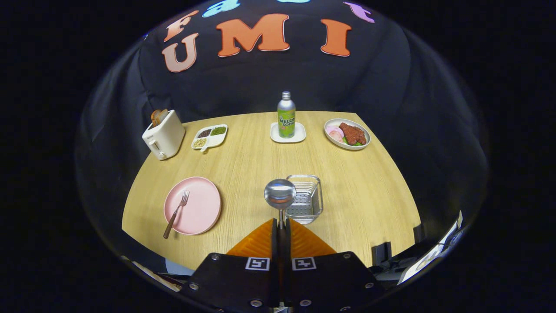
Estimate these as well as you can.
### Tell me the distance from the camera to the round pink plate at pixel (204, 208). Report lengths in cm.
32.9 centimeters.

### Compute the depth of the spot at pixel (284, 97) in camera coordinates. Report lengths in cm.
39.8 centimeters.

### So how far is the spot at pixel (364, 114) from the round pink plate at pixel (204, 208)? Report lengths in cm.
94.5 centimeters.

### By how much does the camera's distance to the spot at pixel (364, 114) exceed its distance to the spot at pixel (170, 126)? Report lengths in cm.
26.1 centimeters.

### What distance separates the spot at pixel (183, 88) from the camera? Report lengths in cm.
60.4 centimeters.

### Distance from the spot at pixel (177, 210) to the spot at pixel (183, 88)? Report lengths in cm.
81.1 centimeters.

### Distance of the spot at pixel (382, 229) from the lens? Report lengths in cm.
25.7 centimeters.

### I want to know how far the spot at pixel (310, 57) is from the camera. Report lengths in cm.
48.0 centimeters.

